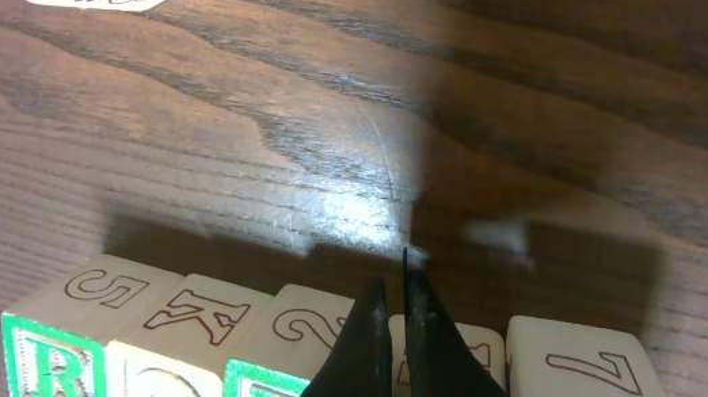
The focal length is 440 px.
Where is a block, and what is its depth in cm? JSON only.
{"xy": [571, 361], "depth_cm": 9.5}
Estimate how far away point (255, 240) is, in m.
0.12
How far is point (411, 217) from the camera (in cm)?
10.9
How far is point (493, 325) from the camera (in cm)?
11.1
